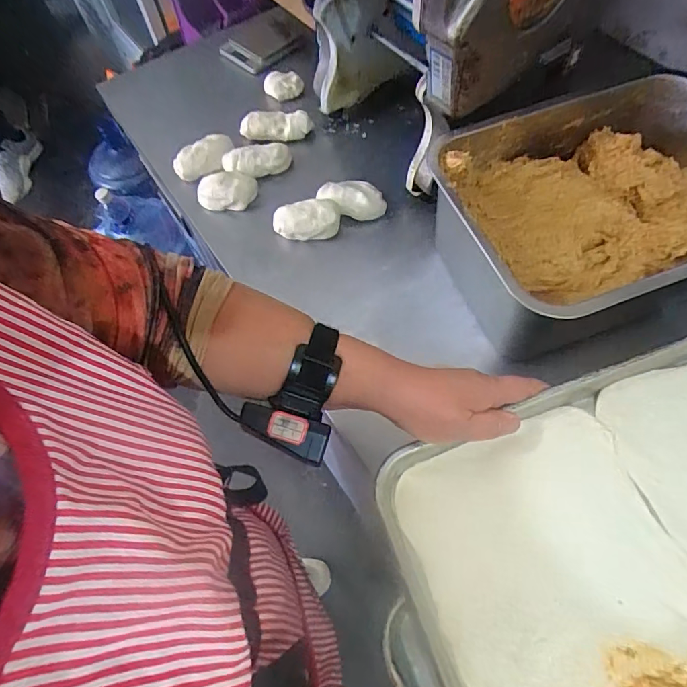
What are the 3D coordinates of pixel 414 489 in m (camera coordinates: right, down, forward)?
(0.057, 0.117, 0.383)

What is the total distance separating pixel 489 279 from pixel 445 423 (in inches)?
11.48

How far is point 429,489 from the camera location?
38.1cm

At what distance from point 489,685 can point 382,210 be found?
1.803 feet

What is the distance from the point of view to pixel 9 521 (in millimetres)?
175

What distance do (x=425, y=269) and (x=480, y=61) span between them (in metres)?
0.24

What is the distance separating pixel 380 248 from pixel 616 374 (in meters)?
0.36

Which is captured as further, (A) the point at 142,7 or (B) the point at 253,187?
(A) the point at 142,7

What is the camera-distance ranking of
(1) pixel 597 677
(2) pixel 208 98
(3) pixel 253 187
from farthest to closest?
(2) pixel 208 98 > (3) pixel 253 187 > (1) pixel 597 677

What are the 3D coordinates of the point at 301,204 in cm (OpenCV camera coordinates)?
(-5.7, -19.0, 64.8)

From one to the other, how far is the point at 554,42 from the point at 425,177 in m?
0.21

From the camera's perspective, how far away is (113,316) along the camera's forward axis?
30.1cm

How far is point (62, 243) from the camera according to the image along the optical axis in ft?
0.91

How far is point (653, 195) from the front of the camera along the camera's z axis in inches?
21.53

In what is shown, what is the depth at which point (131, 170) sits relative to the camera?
4.248 ft

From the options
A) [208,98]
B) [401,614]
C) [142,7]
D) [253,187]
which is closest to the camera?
[401,614]

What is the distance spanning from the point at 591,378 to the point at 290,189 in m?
0.53

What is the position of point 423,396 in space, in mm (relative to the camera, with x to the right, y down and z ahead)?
(59, 40, 352)

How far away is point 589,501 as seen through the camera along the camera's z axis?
14.25 inches

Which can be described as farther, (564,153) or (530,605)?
(564,153)

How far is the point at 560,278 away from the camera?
1.735 ft

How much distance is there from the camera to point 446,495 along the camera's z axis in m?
0.38

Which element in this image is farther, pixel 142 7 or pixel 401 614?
pixel 142 7
